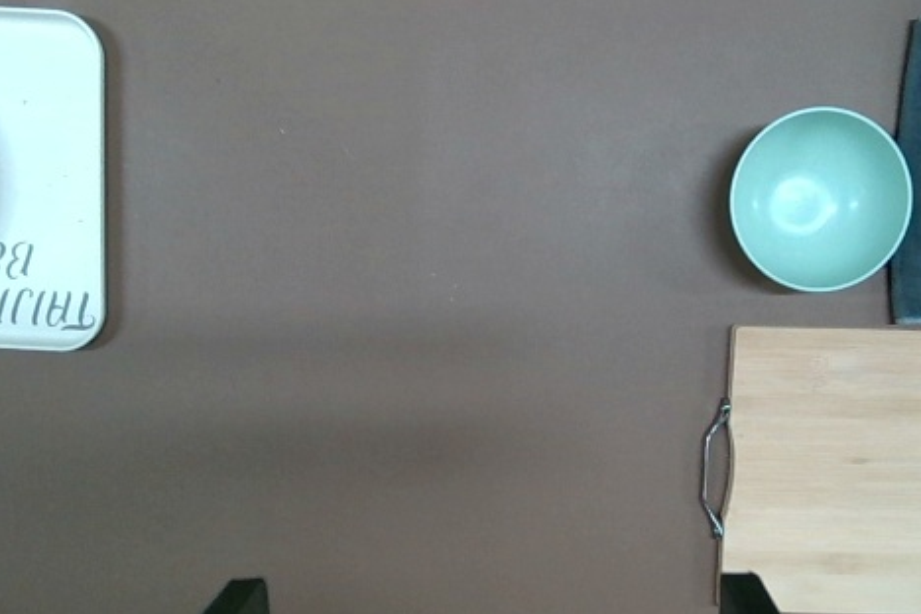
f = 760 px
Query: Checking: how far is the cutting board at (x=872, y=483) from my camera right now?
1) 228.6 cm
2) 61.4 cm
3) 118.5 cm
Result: 2
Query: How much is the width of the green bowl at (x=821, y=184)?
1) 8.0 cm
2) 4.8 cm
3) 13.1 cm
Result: 3
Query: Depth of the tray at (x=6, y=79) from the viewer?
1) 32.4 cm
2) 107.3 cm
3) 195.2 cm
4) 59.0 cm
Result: 4
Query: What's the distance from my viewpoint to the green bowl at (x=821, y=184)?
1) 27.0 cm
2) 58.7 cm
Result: 2
